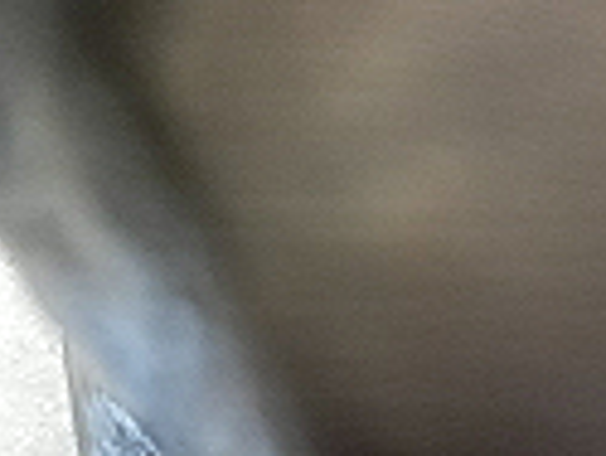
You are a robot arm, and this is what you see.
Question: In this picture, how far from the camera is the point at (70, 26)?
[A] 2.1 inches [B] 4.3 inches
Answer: [B] 4.3 inches

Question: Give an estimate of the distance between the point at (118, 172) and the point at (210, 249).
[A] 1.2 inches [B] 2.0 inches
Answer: [A] 1.2 inches

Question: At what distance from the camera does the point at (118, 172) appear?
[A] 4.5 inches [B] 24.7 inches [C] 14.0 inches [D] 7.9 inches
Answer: [A] 4.5 inches

